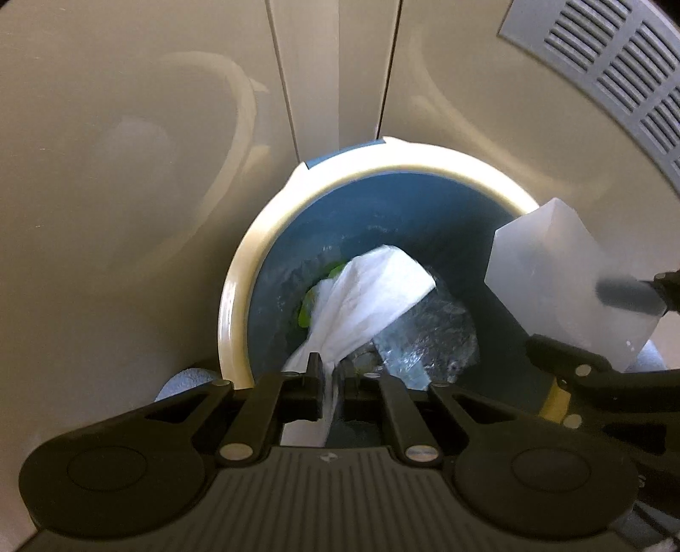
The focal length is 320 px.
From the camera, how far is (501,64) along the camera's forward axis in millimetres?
145

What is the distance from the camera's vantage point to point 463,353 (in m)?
0.33

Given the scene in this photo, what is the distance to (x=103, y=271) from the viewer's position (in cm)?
13.0

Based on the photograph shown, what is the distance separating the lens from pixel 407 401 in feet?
0.28

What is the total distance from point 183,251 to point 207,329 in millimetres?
121

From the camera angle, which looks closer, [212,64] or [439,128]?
[212,64]

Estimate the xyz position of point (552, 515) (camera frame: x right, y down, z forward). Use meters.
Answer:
(0.038, 0.039, 0.035)

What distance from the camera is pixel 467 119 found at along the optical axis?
211mm

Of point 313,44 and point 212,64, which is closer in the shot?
point 212,64

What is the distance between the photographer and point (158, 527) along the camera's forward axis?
0.04 m

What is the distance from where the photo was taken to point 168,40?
86mm

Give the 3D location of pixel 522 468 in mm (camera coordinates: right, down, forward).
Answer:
(38, 37, 49)

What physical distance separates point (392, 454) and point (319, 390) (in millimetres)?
48

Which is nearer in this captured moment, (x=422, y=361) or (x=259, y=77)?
(x=259, y=77)

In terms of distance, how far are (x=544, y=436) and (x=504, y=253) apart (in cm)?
11.9

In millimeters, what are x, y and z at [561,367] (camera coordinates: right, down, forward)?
(95, 33, 106)

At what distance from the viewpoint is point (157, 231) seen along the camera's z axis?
0.520ft

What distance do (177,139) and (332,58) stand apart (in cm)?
15.6

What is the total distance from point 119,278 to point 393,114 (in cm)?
25.3

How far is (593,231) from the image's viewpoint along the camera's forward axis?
214 mm

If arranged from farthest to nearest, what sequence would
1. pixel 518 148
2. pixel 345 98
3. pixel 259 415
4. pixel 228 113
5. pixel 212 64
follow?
1. pixel 345 98
2. pixel 518 148
3. pixel 228 113
4. pixel 212 64
5. pixel 259 415

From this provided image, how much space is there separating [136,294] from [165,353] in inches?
3.49

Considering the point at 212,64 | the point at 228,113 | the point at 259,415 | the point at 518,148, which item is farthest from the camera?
the point at 518,148
